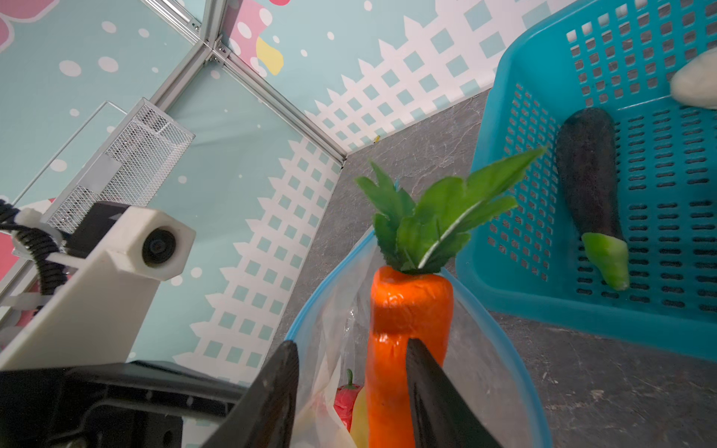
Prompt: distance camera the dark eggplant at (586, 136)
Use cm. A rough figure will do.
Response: 22 centimetres.

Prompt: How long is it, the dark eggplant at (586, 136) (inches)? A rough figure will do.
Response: 6 inches.

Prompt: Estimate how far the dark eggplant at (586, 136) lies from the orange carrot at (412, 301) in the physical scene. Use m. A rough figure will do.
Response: 0.25 metres.

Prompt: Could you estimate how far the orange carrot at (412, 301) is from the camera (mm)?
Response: 89 millimetres.

